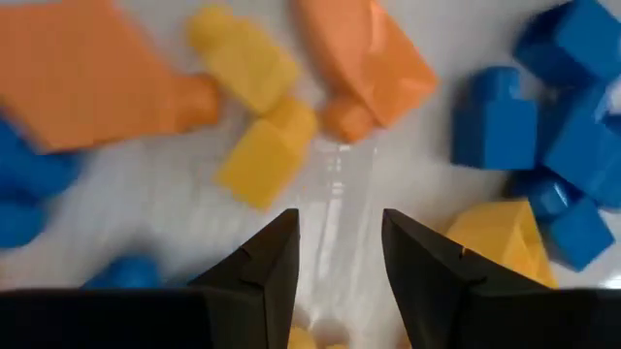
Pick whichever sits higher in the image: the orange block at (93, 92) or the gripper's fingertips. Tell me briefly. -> In the image, the orange block at (93, 92) appears higher than the gripper's fingertips.
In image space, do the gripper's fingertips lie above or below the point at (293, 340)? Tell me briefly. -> In the 2D image, the gripper's fingertips are above the point at (293, 340).
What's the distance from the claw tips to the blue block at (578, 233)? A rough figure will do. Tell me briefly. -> Around 171 millimetres to the blue block at (578, 233).
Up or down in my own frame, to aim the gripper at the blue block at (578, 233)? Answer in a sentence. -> In the gripper's own frame, the vertical direction toward the blue block at (578, 233) is down.
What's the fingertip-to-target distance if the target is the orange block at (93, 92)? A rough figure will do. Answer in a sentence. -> The fingertips are 128 millimetres from the orange block at (93, 92).
